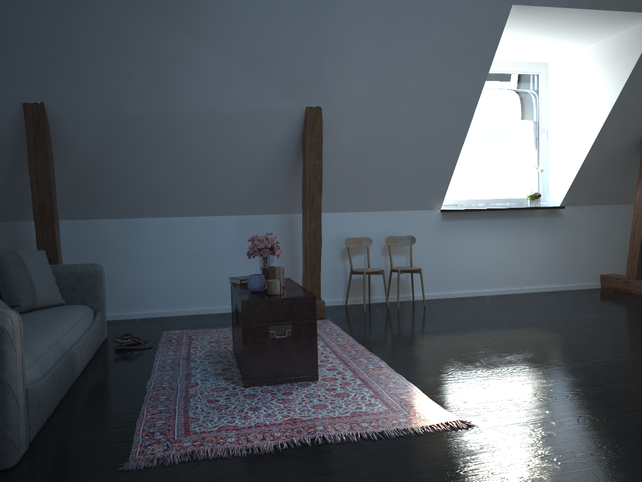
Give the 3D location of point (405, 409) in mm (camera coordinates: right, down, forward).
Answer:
(409, 810, 2674)

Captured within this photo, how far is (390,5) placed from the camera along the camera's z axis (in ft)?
14.1

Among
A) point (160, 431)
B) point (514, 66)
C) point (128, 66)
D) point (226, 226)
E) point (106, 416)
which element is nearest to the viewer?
point (160, 431)

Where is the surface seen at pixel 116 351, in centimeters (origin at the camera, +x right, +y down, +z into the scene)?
(-148, 80, 402)

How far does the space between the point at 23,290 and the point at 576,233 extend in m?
5.55

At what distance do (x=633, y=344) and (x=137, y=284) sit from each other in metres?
4.16

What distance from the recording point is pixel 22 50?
4013 mm

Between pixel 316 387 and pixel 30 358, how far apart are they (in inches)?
56.9

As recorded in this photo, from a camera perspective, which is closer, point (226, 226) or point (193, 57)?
point (193, 57)

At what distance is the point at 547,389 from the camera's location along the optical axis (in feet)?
9.60

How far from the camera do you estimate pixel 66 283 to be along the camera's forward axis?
13.7ft

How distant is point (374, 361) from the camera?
353cm

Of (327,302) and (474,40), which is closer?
(474,40)

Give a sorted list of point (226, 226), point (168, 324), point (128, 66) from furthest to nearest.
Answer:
1. point (226, 226)
2. point (168, 324)
3. point (128, 66)

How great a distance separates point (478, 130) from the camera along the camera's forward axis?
21699 millimetres

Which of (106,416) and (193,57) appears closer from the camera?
(106,416)

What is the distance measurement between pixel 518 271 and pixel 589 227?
1016 mm

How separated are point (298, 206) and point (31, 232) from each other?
2461 millimetres

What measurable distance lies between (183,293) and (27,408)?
300cm

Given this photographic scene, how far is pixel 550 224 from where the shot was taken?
20.4ft

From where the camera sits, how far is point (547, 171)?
21.0ft

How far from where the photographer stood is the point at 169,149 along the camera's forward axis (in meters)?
4.80

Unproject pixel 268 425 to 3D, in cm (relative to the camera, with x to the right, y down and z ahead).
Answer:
(-24, 84, 253)
